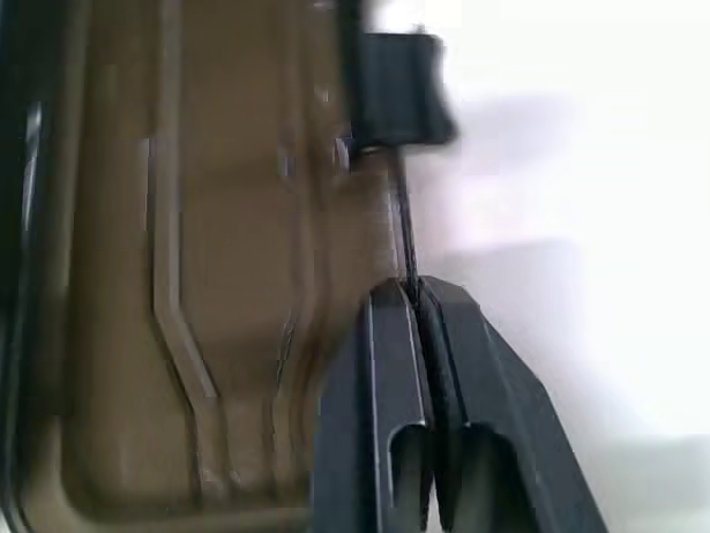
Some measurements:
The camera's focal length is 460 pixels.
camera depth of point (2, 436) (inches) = 3.4
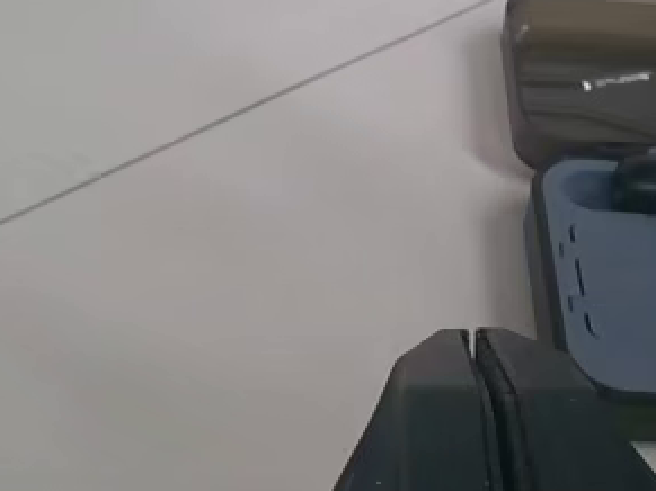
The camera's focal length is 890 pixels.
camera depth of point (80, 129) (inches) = 10.3
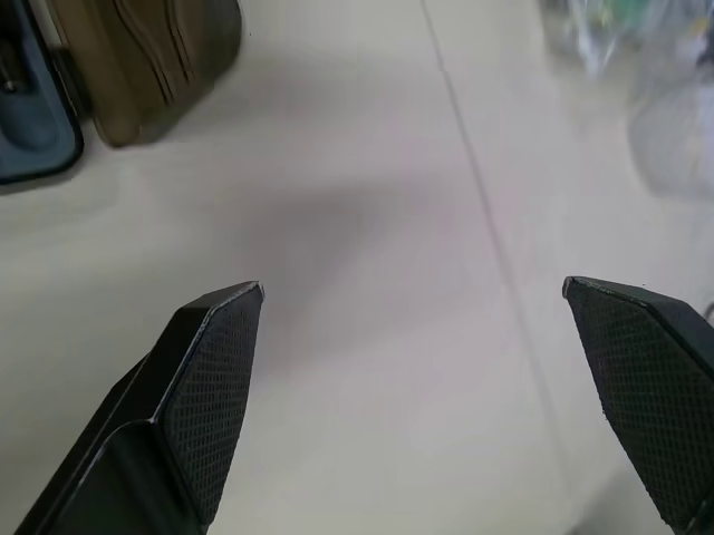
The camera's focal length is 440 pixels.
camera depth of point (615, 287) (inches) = 3.5
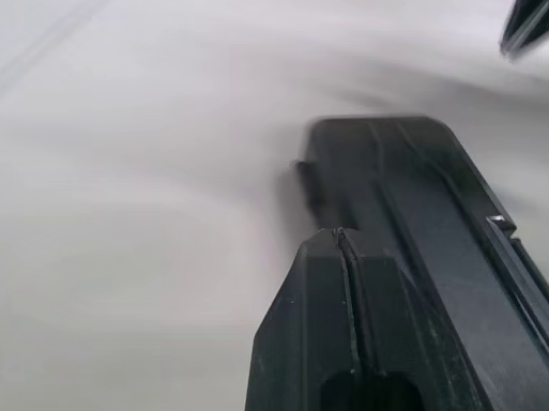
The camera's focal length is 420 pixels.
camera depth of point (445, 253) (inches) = 6.1
